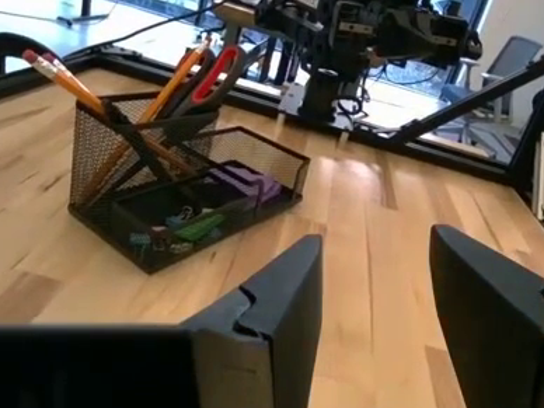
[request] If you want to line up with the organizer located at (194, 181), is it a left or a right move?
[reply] left
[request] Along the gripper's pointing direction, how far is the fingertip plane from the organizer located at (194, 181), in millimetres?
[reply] 292 millimetres
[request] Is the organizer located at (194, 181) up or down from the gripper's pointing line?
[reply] down
